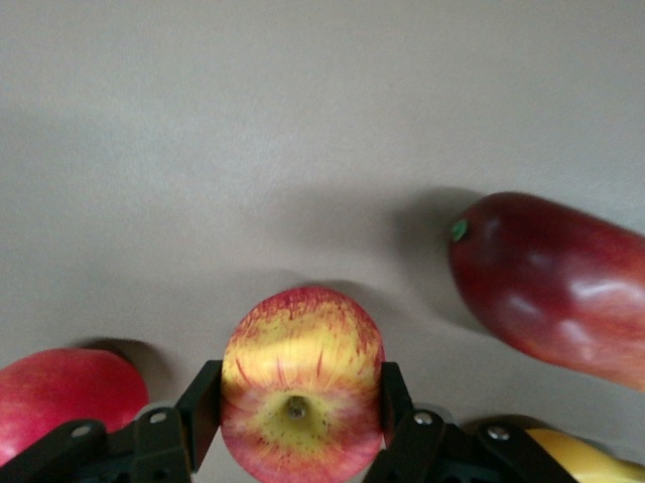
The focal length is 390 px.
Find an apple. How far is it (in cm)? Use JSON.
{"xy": [300, 413], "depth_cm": 13.9}
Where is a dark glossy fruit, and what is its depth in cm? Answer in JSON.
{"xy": [547, 274], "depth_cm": 14.2}
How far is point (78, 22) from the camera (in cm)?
19.1
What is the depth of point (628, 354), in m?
0.147
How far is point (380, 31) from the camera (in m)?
0.185
